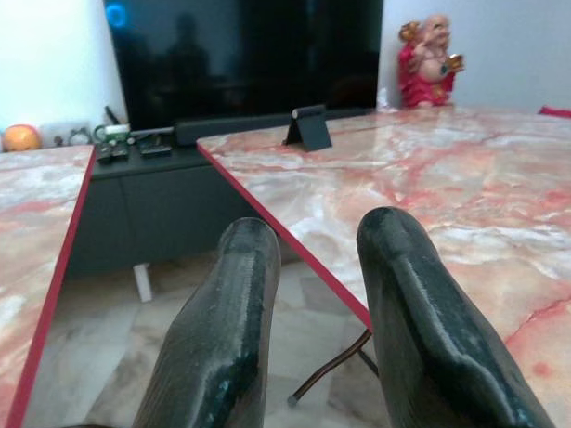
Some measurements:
1. What's the distance to the point at x=304, y=399 from the camera position?
[a] 1076mm
[b] 507mm
[c] 2284mm
a
2. Please compute the straight-line distance between the point at x=362, y=252 and the point at x=370, y=265. Roughly is fine.
10mm
3. camera to the point at x=518, y=263 longer than camera to the point at x=362, y=252?
[a] No
[b] Yes
b
4. What distance is the point at x=370, y=265 from the camera at?
[a] 44mm
[b] 93mm
[c] 136mm
[d] 64mm
b
5. Range to the point at x=346, y=263?
[a] 1205mm
[b] 365mm
[c] 663mm
b
6. How much more depth does the point at x=327, y=421 have than the point at x=523, y=217?
[a] 79mm
[b] 573mm
[c] 296mm
[d] 153mm
b
